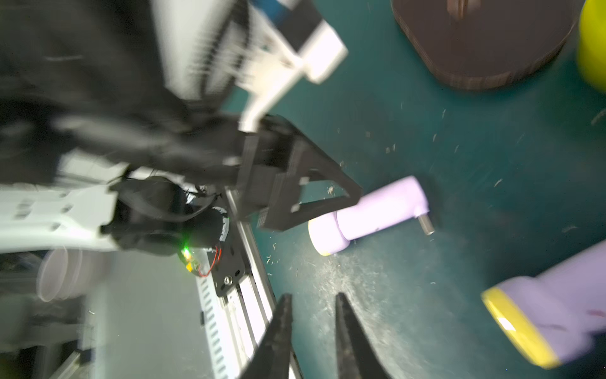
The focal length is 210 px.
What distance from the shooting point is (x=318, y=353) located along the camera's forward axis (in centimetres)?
24.1

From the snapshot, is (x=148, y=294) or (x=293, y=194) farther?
(x=148, y=294)

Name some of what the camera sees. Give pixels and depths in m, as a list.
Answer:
- short metal plug prong (425,224): 0.216 m

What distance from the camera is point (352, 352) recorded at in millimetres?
65

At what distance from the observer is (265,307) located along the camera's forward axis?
28.9 centimetres

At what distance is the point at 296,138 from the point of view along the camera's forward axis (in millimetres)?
141

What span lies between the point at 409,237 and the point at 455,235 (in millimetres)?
41

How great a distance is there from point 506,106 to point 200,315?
0.48m

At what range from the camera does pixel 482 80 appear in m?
0.21

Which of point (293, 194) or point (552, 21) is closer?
point (293, 194)

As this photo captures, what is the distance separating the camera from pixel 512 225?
186 millimetres

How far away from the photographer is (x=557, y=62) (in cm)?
19.9

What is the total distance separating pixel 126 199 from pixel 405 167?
1.014ft

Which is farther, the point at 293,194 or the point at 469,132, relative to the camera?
the point at 469,132

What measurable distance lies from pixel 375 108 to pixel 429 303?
220 millimetres

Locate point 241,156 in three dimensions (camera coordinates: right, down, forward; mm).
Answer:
(-45, -18, 139)

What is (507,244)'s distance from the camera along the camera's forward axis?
0.18 metres

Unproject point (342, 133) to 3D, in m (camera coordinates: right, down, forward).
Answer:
(0.046, -0.069, 0.303)
